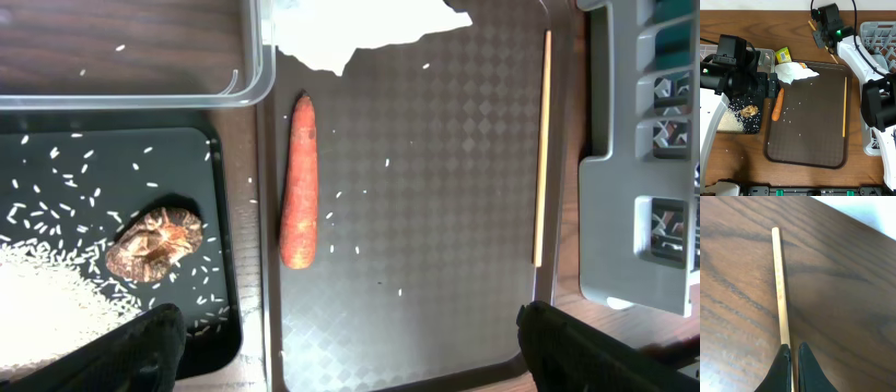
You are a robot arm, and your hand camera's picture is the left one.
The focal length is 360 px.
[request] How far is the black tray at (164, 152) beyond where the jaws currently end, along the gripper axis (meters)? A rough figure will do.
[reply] About 0.18m along the axis.
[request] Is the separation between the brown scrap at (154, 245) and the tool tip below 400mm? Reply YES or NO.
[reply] YES.
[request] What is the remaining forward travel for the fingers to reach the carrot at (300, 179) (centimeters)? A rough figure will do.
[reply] Around 18cm forward.
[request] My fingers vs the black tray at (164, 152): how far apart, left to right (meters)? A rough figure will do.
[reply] Probably 0.14m left.
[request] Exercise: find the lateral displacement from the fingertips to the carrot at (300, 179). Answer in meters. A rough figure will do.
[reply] My estimate is 0.04m left.
